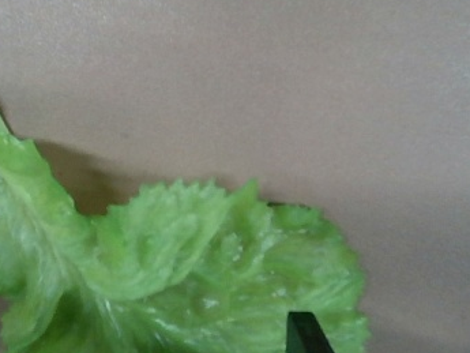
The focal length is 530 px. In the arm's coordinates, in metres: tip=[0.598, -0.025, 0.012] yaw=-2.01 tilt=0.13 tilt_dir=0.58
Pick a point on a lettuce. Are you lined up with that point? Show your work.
Lettuce: at (151, 337)
Where the gripper would land: (149, 317)
Offset right in the picture ≈ 0.001 m
Offset up in the picture ≈ -0.007 m
Picture right, in the arm's axes = (cos(yaw), sin(yaw)) = (cos(-2.01), sin(-2.01)) = (-0.425, -0.905)
Picture up, in the arm's axes = (-sin(yaw), cos(yaw)) = (0.905, -0.425)
Move = offset right * picture right + offset up * picture up = 0.001 * (-0.425, -0.905) + (-0.007) * (0.905, -0.425) = (-0.007, 0.002) m
Goal = tip + move = (0.598, -0.025) + (-0.007, 0.002) = (0.591, -0.023) m
Distance to move = sqrt((-0.007)^2 + 0.002^2) = 0.007 m
Lined up (within 0.02 m)? 0.007 < 0.02, so yes
